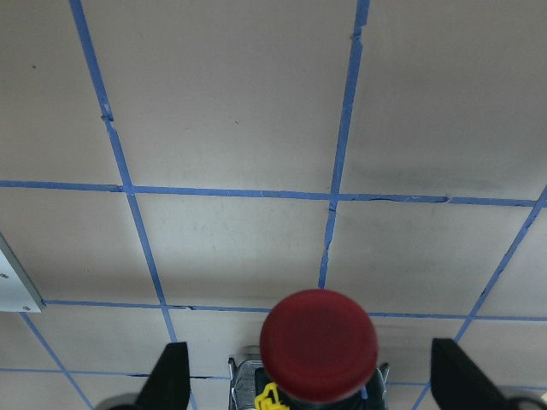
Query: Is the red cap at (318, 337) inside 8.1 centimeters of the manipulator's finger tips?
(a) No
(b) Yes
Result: b
